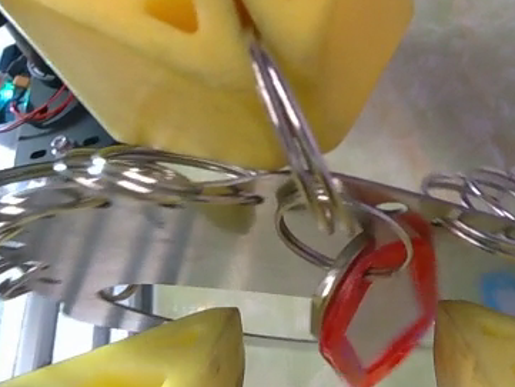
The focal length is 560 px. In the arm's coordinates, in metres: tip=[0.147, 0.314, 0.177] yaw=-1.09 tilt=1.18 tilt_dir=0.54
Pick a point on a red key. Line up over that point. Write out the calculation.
Red key: pixel (374, 306)
Spot straight below the gripper: (338, 331)
Offset right in the picture ≈ 0.006 m
Offset up in the picture ≈ 0.001 m
Picture right, in the arm's axes = (cos(yaw), sin(yaw)) = (cos(-1.09), sin(-1.09)) = (0.462, -0.887)
Picture up, in the arm's axes = (-sin(yaw), cos(yaw)) = (0.887, 0.462)
Move = offset right * picture right + offset up * picture up = 0.006 * (0.462, -0.887) + 0.001 * (0.887, 0.462) = (0.004, -0.005) m
Target = tip + move = (0.147, 0.314) + (0.004, -0.005) = (0.151, 0.309) m
Length of the move = sqrt(0.004^2 + (-0.005)^2) = 0.006 m
Already lined up (within 0.02 m)? 0.006 < 0.02, so yes
